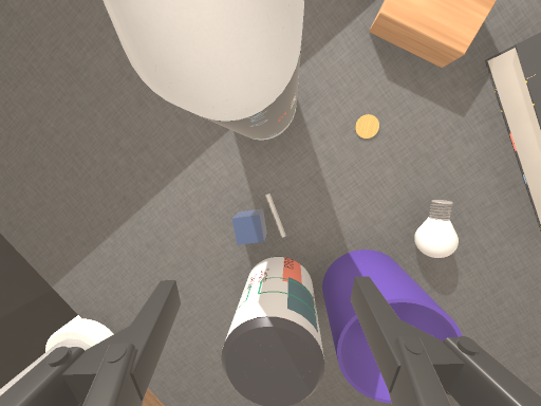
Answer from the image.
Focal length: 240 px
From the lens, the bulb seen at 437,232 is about 218mm away.
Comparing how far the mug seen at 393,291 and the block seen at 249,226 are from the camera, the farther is the block.
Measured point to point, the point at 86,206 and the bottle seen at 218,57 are 291mm apart.
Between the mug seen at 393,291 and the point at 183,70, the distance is 191mm.
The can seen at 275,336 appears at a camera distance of 162mm.
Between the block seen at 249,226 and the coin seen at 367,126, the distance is 150mm.
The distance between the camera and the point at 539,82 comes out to 188mm.
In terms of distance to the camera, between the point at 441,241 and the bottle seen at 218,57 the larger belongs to the point at 441,241.
